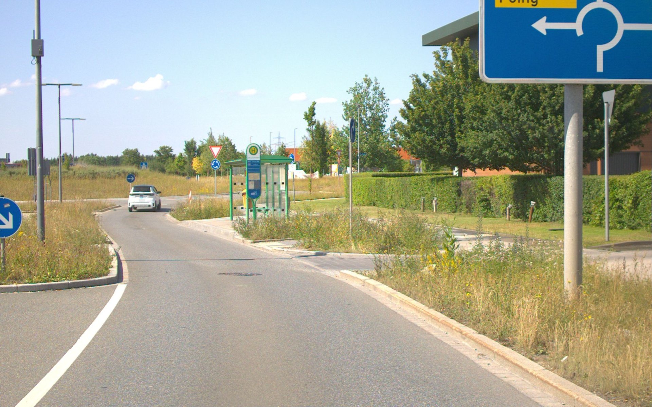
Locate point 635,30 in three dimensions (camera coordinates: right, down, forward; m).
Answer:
(3.76, -2.03, 14.04)

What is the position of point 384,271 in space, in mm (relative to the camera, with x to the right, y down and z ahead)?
(1030, 1232, 19880)

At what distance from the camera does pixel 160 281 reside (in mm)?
18406

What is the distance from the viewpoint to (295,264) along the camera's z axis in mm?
23474

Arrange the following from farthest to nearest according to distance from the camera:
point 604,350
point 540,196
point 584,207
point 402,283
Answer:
point 540,196
point 584,207
point 402,283
point 604,350

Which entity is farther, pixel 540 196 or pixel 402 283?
pixel 540 196

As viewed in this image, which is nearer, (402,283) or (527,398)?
(527,398)

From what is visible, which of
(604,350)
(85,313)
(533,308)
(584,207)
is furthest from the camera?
(584,207)

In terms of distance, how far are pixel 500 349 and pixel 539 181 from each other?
26.3 m

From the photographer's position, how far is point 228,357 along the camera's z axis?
1051 cm

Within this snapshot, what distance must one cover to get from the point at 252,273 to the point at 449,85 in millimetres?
25112

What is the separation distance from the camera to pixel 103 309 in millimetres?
14334

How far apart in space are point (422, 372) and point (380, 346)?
158 centimetres

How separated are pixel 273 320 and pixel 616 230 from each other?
18295mm

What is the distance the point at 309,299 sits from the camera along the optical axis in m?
15.8

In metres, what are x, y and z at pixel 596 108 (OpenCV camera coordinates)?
(7.90, -2.63, 33.75)

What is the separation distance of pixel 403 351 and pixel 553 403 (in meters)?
2.87

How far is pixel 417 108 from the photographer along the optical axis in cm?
4526

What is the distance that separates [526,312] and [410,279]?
6.48 m

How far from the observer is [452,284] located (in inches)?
579

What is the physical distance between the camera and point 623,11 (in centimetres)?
1403

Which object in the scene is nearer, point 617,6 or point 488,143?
point 617,6

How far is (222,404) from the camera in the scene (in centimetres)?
826
